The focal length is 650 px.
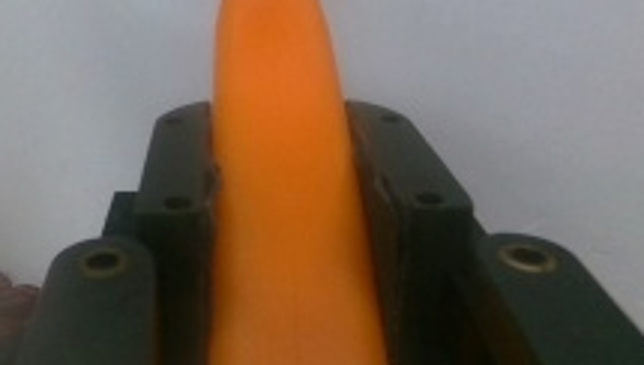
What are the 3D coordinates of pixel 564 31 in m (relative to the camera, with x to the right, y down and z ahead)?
(0.079, -0.050, 0.224)

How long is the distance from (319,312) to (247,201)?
1.9cm

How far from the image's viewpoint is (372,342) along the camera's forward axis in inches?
3.11

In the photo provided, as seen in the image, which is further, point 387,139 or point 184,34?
point 184,34

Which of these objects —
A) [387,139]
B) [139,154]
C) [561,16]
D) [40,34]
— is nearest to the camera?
[387,139]

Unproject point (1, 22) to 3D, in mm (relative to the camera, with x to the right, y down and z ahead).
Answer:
(-111, -55, 208)

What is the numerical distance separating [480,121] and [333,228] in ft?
0.40

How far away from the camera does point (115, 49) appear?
0.669 ft

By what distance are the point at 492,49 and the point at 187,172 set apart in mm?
155

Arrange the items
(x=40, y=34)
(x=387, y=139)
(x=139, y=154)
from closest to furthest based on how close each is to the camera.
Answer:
(x=387, y=139)
(x=139, y=154)
(x=40, y=34)

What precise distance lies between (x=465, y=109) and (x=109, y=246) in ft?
0.48

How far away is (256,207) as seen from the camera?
88mm

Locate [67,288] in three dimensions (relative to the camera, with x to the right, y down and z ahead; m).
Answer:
(-0.026, 0.011, 0.064)

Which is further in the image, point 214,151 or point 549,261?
point 214,151

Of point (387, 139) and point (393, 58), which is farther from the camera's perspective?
point (393, 58)

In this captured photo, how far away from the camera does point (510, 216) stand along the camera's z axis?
0.18 meters

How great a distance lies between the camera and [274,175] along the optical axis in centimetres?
9.1

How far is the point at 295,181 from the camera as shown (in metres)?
0.09

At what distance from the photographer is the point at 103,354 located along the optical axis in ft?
0.18

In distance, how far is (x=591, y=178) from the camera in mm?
190

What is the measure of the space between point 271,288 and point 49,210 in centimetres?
11.0

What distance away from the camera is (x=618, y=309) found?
67mm
